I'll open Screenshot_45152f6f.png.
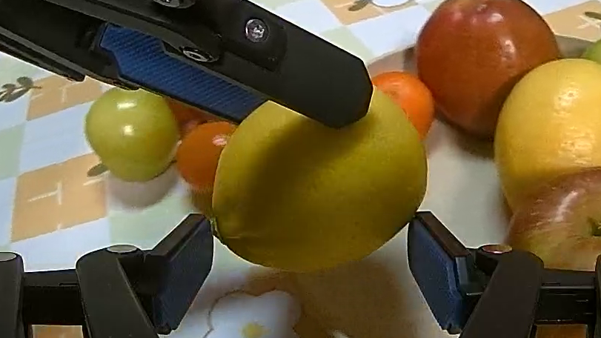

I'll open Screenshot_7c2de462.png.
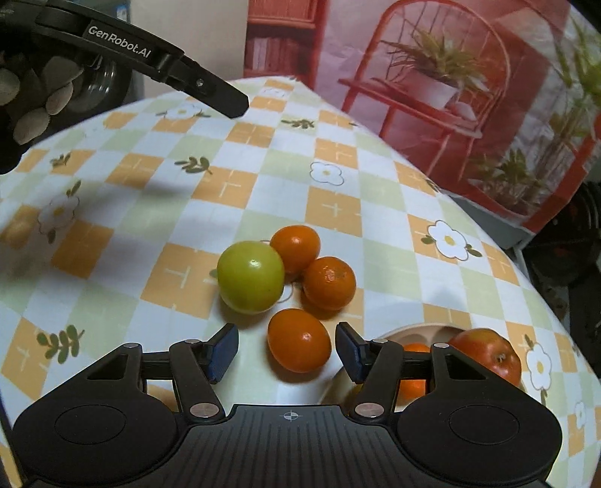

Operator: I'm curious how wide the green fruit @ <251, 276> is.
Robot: About 43 mm, judging by the image.
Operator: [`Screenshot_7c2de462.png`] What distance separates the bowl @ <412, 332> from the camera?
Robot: It's roughly 174 mm from the lens.
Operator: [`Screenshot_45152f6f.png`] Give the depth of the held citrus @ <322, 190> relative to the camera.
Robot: Around 128 mm.
